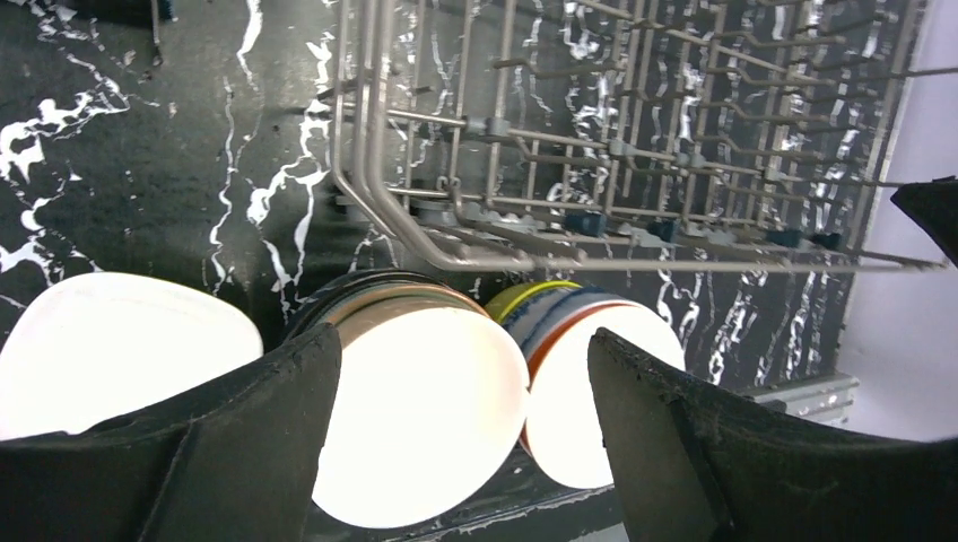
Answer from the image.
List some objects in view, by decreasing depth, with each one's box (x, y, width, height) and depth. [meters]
1. metal dish rack: [317, 0, 641, 272]; 0.455 m
2. white plate: [525, 305, 160, 184]; 0.286 m
3. white plate: [0, 272, 262, 168]; 0.250 m
4. white plate: [313, 298, 216, 230]; 0.226 m

